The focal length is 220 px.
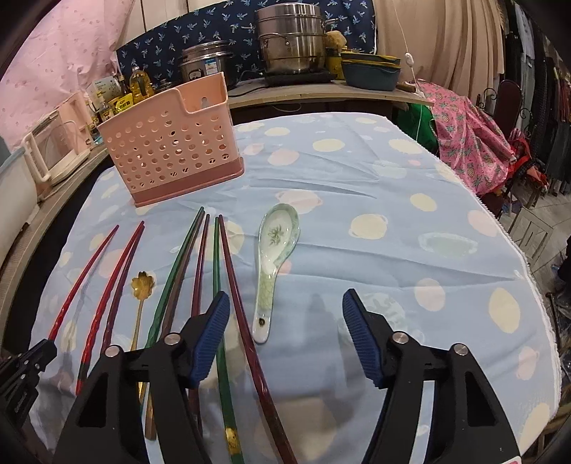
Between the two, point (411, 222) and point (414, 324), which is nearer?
point (414, 324)

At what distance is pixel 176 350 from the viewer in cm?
6.7

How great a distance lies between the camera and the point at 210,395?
0.384 feet

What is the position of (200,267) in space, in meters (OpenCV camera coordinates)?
(-0.080, 0.025, 0.193)

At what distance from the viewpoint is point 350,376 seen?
0.12 m

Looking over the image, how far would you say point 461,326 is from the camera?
0.12 metres

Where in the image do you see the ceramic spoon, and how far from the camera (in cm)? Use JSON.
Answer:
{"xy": [273, 261], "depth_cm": 18.9}

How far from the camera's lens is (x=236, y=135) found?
1.352ft

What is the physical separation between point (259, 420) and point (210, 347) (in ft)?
0.24

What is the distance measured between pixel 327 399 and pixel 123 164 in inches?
13.88

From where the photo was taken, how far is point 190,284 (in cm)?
18.3

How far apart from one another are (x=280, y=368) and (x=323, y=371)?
2.8cm

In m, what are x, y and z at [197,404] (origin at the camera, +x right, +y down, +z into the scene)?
(-0.062, 0.113, 0.111)

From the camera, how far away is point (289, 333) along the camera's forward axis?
0.14 meters

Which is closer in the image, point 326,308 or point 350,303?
point 350,303

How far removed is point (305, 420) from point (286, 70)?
95.3 cm

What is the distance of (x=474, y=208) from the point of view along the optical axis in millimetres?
205

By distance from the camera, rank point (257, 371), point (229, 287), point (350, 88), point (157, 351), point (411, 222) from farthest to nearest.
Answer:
1. point (350, 88)
2. point (411, 222)
3. point (229, 287)
4. point (257, 371)
5. point (157, 351)
